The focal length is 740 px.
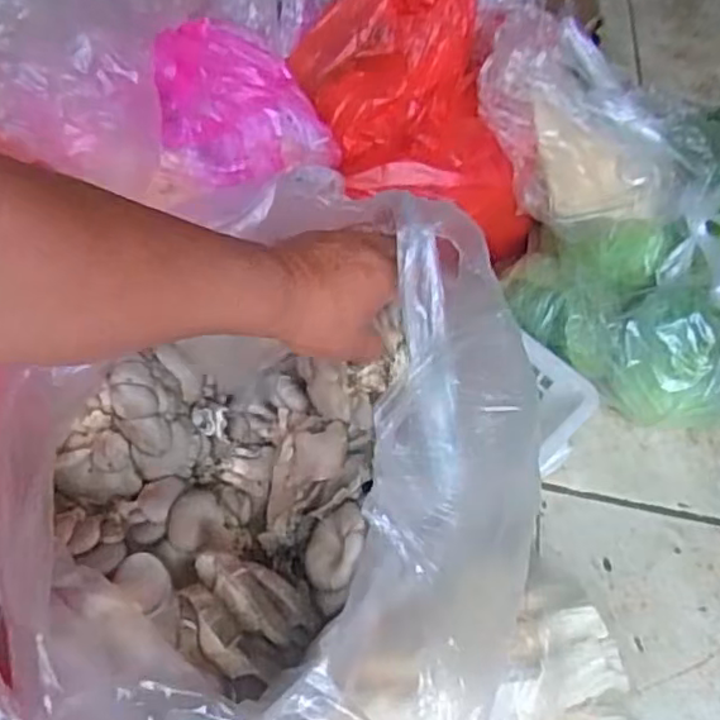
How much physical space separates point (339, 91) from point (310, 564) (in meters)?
0.516

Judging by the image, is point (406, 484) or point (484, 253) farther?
point (484, 253)

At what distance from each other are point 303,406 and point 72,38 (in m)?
0.338

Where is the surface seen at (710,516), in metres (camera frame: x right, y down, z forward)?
(0.358, 0.161, 0.771)

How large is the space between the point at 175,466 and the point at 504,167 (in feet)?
1.451

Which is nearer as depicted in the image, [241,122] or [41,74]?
[41,74]

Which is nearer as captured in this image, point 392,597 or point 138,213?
point 138,213

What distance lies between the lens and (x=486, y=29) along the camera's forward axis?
0.844 metres

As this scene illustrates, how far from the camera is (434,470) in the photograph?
1.328ft

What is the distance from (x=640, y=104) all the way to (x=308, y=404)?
47.2 cm

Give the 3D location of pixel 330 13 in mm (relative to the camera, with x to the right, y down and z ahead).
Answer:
(-34, -397, 858)

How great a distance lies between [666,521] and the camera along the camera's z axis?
763mm

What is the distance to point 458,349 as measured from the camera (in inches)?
17.09

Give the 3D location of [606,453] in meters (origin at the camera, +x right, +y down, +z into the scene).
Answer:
(0.267, 0.102, 0.813)

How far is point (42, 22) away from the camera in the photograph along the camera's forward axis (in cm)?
40.7

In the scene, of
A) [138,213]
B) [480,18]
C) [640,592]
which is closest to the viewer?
[138,213]

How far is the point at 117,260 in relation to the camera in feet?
1.000

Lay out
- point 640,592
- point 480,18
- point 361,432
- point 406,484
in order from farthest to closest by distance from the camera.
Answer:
point 480,18 → point 640,592 → point 361,432 → point 406,484

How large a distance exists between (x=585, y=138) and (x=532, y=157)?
0.226ft

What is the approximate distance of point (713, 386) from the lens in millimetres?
733

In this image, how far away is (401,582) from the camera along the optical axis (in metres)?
0.435

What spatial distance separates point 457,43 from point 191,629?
0.621 metres

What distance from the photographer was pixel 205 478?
644mm
